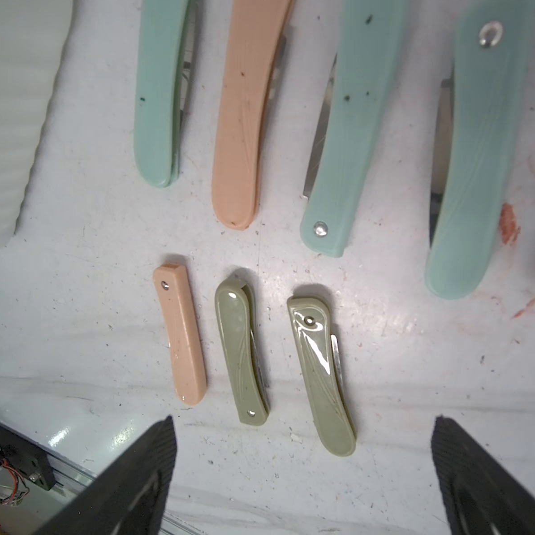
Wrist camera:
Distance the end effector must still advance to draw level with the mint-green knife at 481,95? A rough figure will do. Around 0.05 m
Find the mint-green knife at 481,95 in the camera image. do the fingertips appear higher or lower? Lower
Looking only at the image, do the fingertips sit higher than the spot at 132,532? Yes
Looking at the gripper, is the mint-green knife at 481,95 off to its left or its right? Right
